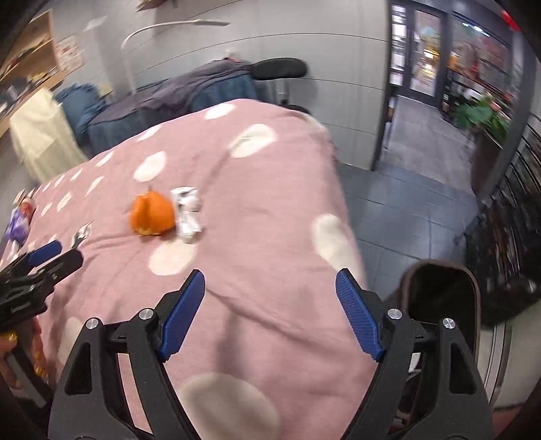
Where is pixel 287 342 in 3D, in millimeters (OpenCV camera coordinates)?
(10, 78, 115)

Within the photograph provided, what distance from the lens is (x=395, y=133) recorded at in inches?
75.49

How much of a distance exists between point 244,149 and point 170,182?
12.8 cm

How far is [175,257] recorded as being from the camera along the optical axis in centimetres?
21.4

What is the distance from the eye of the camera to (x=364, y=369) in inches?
4.08

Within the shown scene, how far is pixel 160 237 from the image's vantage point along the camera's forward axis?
0.810ft

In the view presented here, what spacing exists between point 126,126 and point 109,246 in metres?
1.09

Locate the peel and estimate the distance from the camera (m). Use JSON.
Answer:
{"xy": [151, 213], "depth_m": 0.232}

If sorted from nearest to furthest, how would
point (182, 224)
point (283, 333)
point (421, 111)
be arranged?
point (283, 333)
point (182, 224)
point (421, 111)

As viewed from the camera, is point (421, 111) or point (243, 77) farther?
point (421, 111)

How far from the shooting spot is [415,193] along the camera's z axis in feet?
3.71

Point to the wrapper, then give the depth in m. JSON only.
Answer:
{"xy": [188, 213], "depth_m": 0.238}

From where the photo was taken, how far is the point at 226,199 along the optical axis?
9.58 inches

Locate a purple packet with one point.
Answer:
[17,223]

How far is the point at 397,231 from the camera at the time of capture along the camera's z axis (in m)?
0.97

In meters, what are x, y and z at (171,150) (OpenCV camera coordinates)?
(-0.180, -0.124, 0.327)

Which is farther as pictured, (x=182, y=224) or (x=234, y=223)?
(x=182, y=224)

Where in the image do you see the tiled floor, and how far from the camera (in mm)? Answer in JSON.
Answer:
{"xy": [405, 210], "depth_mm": 1050}

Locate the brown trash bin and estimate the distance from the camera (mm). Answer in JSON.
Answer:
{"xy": [440, 291], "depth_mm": 347}

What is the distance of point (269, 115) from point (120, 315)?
0.35 meters

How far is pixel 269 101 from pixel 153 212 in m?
1.17

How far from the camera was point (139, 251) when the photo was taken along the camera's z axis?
0.22m
